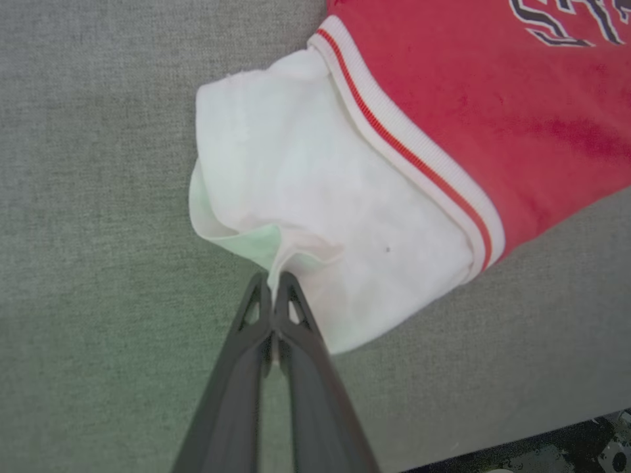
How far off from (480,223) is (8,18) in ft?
0.622

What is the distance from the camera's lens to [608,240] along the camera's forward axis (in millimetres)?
152

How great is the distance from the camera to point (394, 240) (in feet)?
0.374

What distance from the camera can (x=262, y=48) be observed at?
0.385 ft

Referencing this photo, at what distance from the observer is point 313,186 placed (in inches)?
4.41

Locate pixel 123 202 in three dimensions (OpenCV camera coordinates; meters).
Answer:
(-0.069, -0.012, 0.109)

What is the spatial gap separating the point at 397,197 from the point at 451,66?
5.6 centimetres

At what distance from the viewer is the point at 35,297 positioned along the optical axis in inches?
4.13

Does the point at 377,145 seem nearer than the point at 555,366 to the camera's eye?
Yes

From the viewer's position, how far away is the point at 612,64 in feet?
0.467

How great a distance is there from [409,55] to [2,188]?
157mm

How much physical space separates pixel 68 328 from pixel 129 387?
0.103ft

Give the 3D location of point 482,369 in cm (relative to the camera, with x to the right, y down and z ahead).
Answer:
(7.3, 5.8, 14.9)

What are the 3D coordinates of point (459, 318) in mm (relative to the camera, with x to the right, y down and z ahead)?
(61, 35, 144)

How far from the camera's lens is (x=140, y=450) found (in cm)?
11.7

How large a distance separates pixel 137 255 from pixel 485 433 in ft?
0.560

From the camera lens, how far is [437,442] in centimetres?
14.9

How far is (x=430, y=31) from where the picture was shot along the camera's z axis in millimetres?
123

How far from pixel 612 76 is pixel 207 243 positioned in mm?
183

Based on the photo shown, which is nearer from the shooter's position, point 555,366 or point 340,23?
point 340,23

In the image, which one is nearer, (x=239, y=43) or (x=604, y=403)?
(x=239, y=43)
